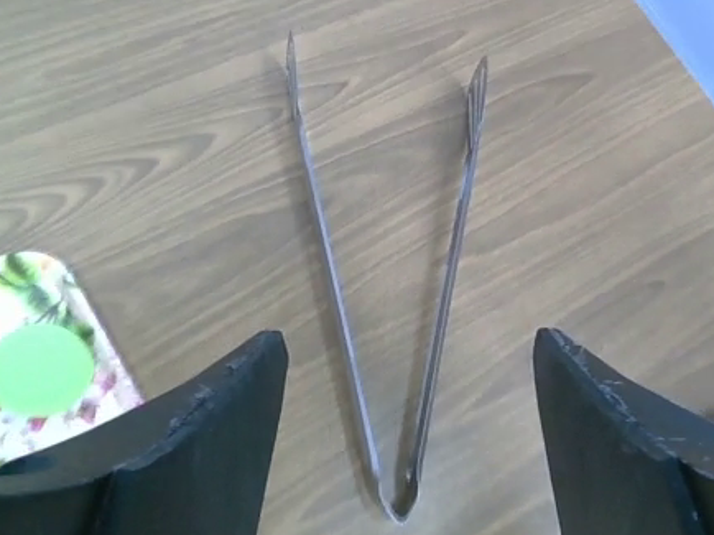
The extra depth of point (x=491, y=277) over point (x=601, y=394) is 0.27 m.
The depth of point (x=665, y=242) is 0.40 m.
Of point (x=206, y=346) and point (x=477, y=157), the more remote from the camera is point (x=477, y=157).
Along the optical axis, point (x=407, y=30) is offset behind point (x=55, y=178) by 0.07 m.
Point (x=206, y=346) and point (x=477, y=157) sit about 0.20 m from each other.
